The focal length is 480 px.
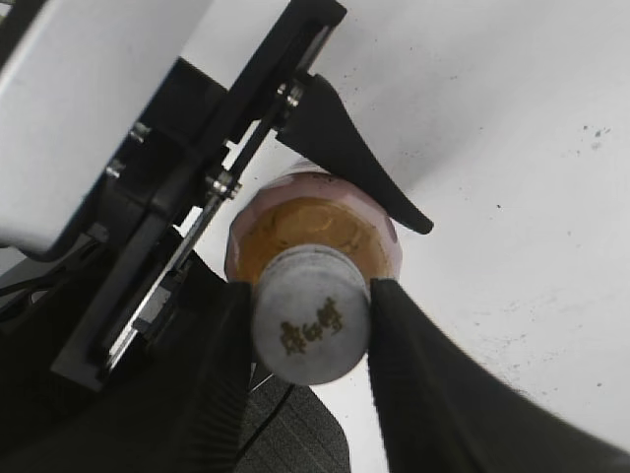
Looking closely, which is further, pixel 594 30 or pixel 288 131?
pixel 594 30

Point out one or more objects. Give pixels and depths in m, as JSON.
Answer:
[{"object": "cap", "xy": [310, 325], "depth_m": 0.107}]

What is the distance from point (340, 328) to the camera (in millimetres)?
107

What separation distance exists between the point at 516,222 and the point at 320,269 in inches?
9.91

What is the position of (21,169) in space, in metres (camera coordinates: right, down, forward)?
(-0.049, -0.008, 0.080)

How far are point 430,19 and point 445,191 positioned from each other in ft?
0.356

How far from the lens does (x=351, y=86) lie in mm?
310

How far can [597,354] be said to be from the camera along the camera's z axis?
0.334m

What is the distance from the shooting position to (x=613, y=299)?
328mm

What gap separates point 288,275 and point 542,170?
262 mm

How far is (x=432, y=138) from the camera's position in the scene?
31.4 centimetres

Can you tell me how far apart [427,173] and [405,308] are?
230 millimetres

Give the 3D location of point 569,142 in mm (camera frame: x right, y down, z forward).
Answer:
(162, -49, 312)

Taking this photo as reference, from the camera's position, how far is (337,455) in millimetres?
1061

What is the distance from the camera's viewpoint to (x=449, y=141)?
1.031 feet

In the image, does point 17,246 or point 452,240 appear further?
point 452,240

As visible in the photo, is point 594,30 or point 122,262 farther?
point 594,30

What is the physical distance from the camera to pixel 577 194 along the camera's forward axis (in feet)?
1.042
